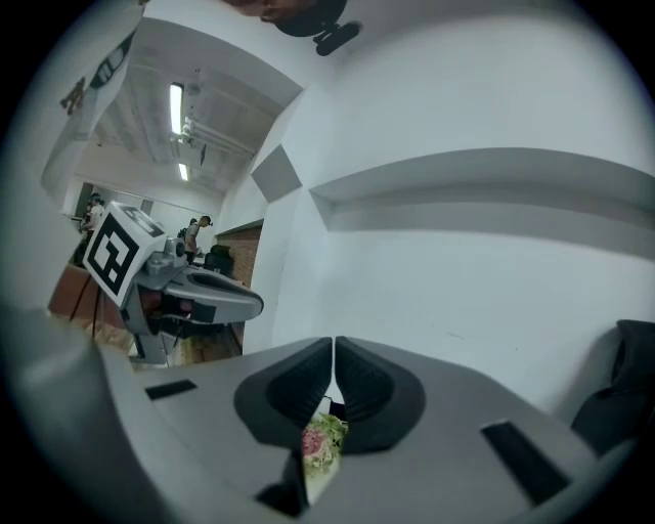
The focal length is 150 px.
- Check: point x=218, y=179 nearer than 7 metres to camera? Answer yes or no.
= yes
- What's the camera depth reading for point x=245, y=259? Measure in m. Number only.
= 1.79
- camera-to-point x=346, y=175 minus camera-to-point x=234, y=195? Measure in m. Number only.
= -2.17
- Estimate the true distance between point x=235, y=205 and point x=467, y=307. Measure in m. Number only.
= 3.02
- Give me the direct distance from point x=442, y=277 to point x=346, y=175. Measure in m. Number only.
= 0.45
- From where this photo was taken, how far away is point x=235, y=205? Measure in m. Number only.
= 2.31
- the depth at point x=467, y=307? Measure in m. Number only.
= 0.32
